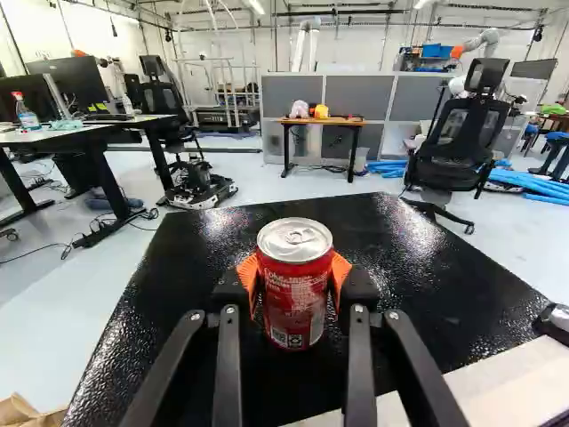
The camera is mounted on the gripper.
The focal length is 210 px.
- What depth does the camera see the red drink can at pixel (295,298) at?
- Maybe 15.5 cm.
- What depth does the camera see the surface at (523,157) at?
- Maybe 371.1 cm.
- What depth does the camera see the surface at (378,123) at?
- Maybe 284.4 cm.
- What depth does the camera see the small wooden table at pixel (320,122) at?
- Maybe 235.1 cm.
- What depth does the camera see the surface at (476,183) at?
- Maybe 160.3 cm.
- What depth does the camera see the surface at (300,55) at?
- Maybe 301.1 cm.
